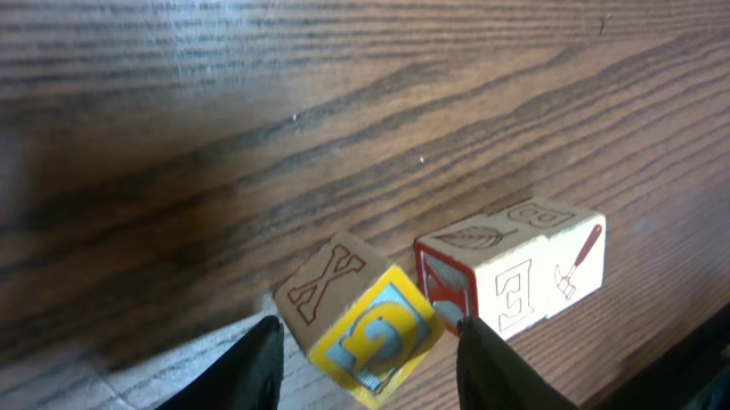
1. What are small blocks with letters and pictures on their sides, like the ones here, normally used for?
They are normally used as toys for children to stack, play with and learn letters from.
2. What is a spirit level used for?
It is used to check whether a surface is perfectly horizontal or vertical.
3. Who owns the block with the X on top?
The photo doesn't show who owns that block, so I can't tell.
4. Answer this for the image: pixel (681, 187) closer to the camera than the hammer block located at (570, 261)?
no
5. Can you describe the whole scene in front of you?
Your two dark fingertips are reaching in over a brown surface with a wood-grain pattern. A few small blocks marked with letters and pictures sit close together near them, and one has a bright yellow border on its side. Much of the rest of the surface is bare apart from some tiny pale specks.
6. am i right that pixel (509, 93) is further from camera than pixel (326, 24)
yes
